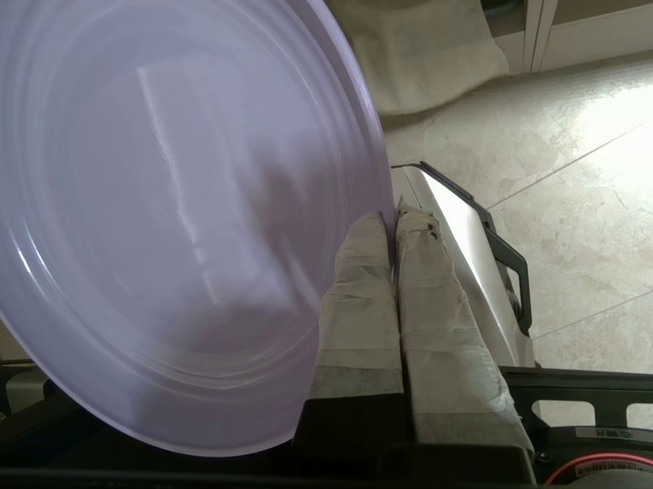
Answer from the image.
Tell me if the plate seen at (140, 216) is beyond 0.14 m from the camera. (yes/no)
yes

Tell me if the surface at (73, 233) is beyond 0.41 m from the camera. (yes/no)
no

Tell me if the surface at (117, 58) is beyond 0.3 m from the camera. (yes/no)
no

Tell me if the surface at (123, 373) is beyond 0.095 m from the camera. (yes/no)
yes

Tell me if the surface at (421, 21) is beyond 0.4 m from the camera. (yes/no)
yes

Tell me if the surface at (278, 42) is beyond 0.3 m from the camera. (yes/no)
no

